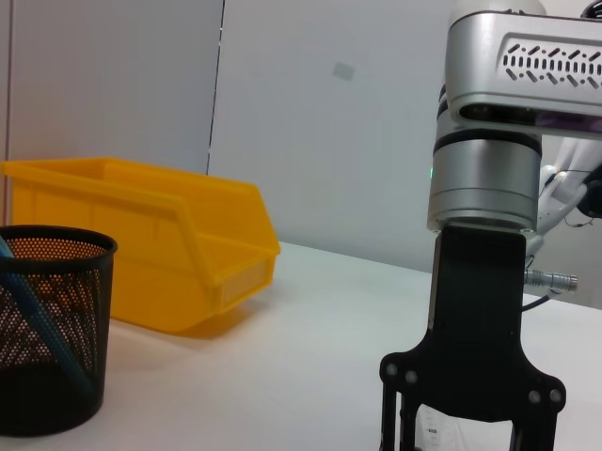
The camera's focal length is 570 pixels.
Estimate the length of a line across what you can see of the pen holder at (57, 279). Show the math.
Physical size: about 12.6 cm
Edges: (58, 227), (58, 431)
Size in pixels = 431 - 227 = 204 px
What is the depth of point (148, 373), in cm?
41.7
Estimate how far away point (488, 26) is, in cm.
23.8
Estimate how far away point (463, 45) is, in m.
0.243
